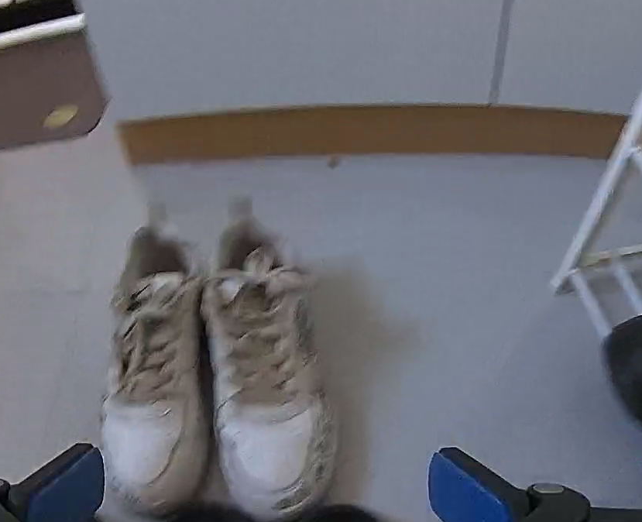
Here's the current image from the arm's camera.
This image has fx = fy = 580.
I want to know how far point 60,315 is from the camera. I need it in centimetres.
Point 60,315 is at a depth of 61.9 cm.
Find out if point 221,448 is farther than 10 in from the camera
yes
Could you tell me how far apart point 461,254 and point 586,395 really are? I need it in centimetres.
Going straight from point 461,254 to point 586,395 covers 22.1 cm.
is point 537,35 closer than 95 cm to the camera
yes
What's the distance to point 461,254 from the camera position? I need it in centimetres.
The estimated depth of point 461,254 from the camera is 66.6 cm.
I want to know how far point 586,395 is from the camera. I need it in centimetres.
Point 586,395 is at a depth of 54.2 cm.
